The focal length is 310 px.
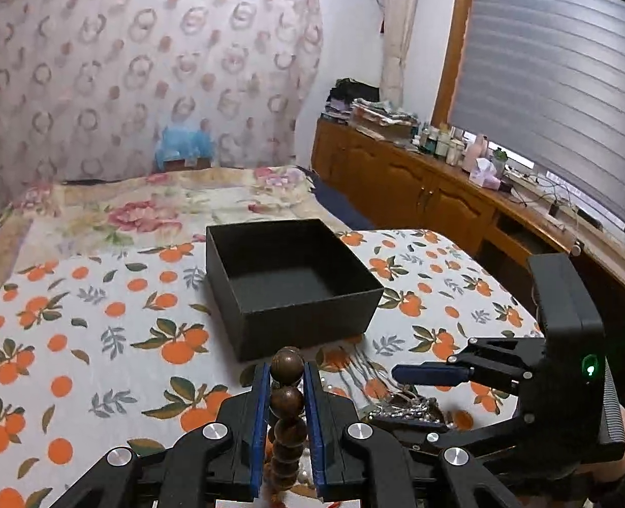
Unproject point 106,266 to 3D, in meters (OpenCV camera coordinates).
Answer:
(-0.226, 0.008, 0.291)

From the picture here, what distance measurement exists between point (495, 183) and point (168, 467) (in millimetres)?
1647

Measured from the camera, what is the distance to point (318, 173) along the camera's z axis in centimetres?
238.5

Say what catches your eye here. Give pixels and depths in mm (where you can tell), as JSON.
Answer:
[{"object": "bead bracelet", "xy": [288, 405]}, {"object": "bed", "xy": [166, 207], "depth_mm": 1064}, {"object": "orange-print cloth", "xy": [74, 354], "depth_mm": 194}, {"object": "black box", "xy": [293, 283], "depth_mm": 335}, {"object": "bench", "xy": [95, 314], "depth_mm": 237}, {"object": "window", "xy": [562, 100]}]

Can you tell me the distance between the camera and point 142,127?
1.671m

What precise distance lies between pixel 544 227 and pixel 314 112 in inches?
69.63

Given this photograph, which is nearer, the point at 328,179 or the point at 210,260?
the point at 210,260

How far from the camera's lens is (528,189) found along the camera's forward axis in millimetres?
1372

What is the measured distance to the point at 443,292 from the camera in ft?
1.270

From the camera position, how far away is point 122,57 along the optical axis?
4.440 ft

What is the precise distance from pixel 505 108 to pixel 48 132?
2.740 m

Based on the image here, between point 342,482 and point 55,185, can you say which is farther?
point 55,185

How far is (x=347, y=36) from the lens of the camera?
1.948 metres

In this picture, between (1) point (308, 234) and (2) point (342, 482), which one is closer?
(2) point (342, 482)

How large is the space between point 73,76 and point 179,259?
189.4cm

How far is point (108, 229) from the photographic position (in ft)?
2.837

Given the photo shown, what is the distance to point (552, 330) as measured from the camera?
0.315 feet

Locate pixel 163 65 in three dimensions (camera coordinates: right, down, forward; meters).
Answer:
(-0.881, -1.213, 1.530)
